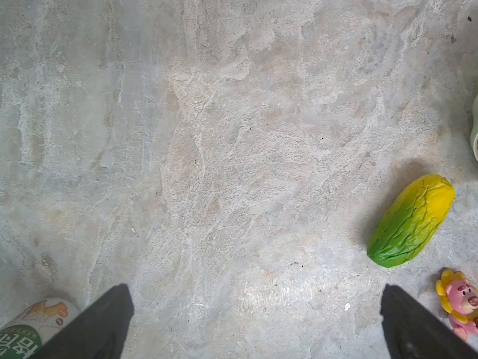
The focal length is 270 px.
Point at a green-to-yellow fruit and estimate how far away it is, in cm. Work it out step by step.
Pixel: (410, 222)
Endpoints: (380, 265), (443, 177)
Apparent span = sqrt((443 - 380)**2 + (265 - 177)**2) = 108 px
Physical span ~ 11.7 cm
Distance = focal length * physical span / apparent span = 270 * 11.7 / 108 = 29.2 cm
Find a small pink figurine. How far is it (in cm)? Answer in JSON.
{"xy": [464, 305], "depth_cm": 32.2}
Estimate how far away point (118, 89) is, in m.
0.299
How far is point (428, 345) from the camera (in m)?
0.071
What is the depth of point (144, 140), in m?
0.302
